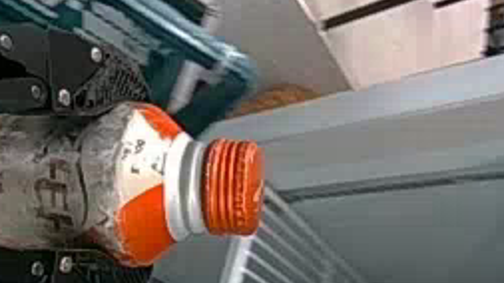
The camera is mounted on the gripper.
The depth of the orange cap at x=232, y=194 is 16.6cm.
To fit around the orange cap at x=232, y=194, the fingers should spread 2.3cm.
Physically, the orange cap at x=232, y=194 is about 3.6cm in length.
